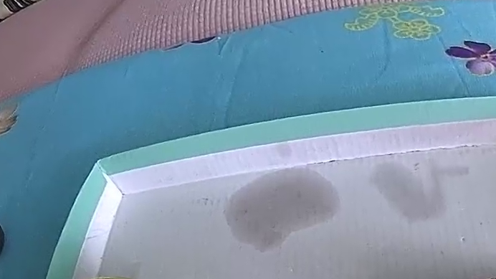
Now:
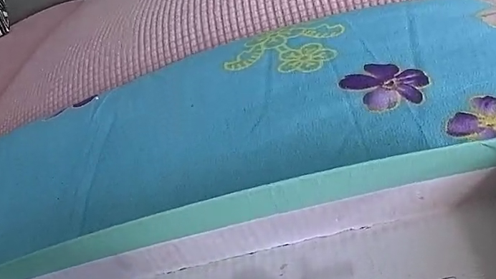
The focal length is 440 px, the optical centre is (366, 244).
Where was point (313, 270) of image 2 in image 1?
[439, 168]
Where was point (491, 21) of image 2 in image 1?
out of view
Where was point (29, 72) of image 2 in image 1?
[129, 13]
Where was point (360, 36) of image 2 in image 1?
[457, 18]
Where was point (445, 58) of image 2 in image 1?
out of view
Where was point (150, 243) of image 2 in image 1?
[314, 135]
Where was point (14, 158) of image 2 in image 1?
[133, 78]
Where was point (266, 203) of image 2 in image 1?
[413, 115]
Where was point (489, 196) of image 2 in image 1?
out of view
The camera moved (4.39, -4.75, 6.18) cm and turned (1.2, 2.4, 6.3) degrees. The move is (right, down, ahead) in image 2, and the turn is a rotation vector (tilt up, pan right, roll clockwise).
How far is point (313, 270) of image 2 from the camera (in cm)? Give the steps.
Match in image 1: (439, 168)
Lens distortion: small
Corrected for the turn = (439, 168) rotated by (-1.2, -2.4, -6.3) degrees = (412, 171)
Disparity in x = 412 - 313 = 99 px
Pixels from centre = 412 - 366 = 46 px
Depth = (focal length · move right - pixels from centre · move ahead) / disparity = (440 · 4.39 - 46 · 6.18) / 99 = (1931.6 - 284.28) / 99 = 1647.32 / 99 = 16.6 cm
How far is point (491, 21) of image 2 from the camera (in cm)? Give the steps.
Match in image 1: out of view, so can't triangulate
Depth ≈ 25.5 cm
